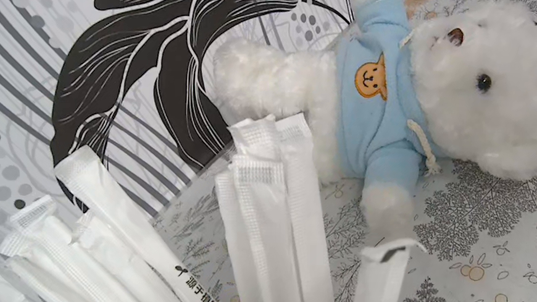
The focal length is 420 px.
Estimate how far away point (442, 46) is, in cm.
31.1
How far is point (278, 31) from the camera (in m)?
0.577
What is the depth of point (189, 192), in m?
0.500
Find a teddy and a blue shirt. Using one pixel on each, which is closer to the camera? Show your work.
Teddy: at (447, 86), depth ≈ 31.6 cm
Blue shirt: at (381, 150), depth ≈ 35.0 cm
Depths: 31.6 < 35.0
Closer to the camera: teddy
